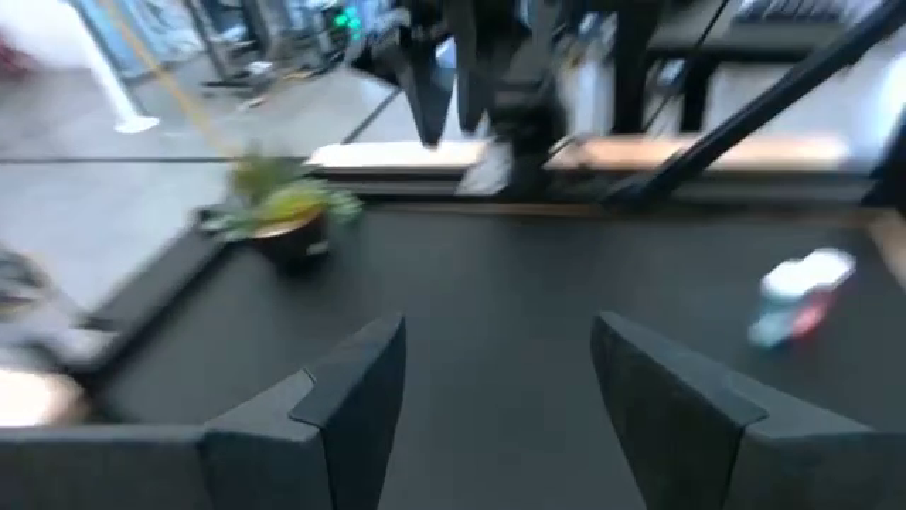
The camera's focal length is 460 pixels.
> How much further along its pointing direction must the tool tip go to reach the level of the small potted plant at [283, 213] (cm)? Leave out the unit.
38.4
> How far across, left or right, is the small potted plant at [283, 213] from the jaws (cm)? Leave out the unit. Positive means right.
-19.8
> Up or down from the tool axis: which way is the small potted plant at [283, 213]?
down
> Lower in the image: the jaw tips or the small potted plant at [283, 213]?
the jaw tips
